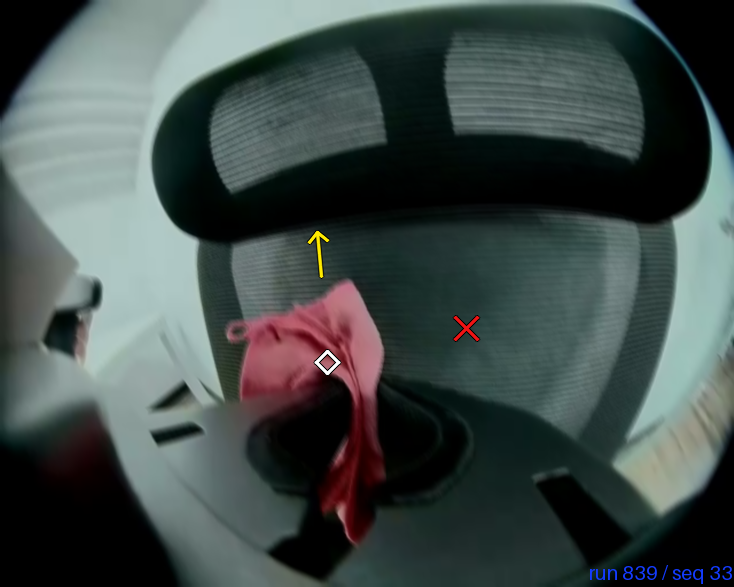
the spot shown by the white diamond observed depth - 0.099m
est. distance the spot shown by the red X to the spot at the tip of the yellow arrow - 0.129m
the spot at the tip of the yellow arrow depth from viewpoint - 0.129m
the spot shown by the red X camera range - 0.105m
